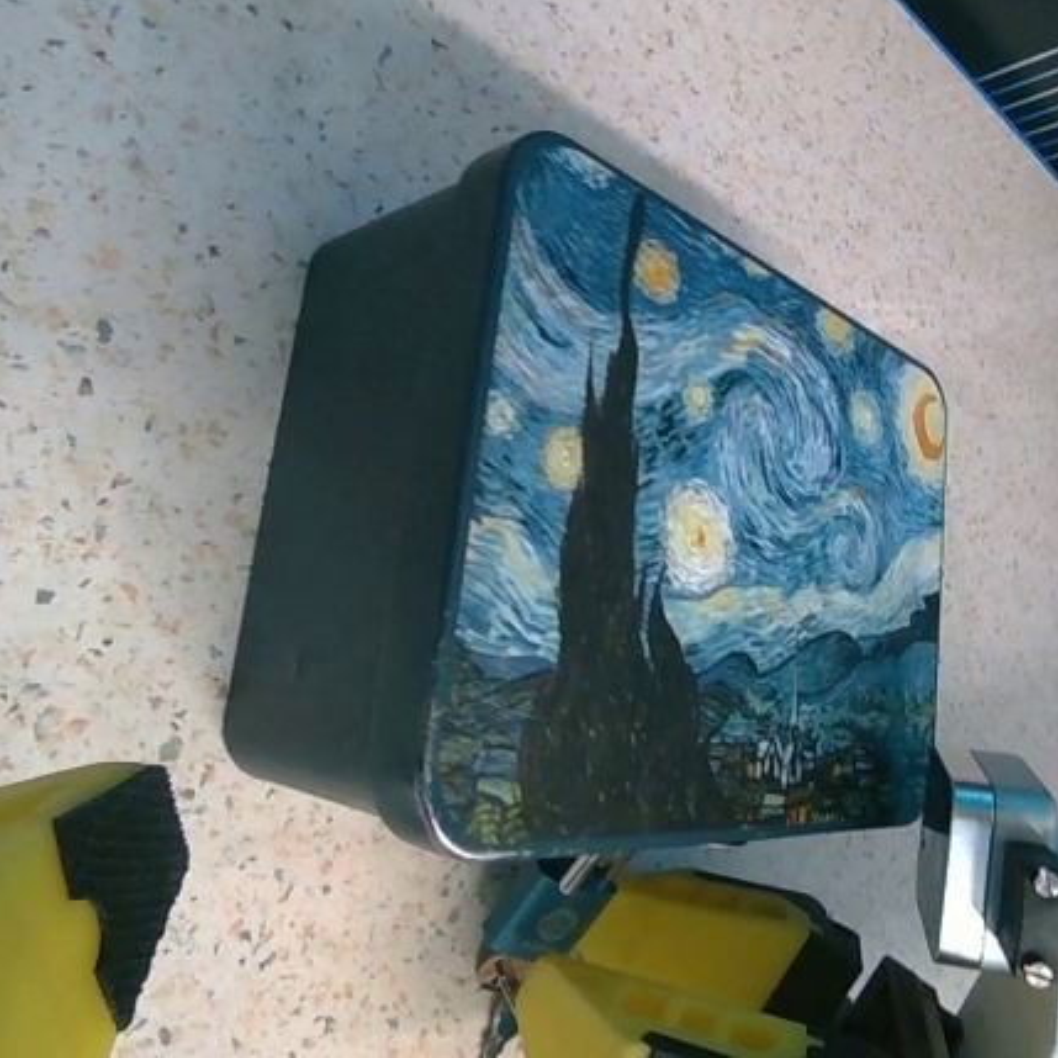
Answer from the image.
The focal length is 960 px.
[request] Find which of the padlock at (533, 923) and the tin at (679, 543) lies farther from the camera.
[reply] padlock
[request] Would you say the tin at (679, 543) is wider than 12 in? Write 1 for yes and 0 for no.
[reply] 0
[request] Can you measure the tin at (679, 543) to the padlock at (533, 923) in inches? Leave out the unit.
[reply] 4.2
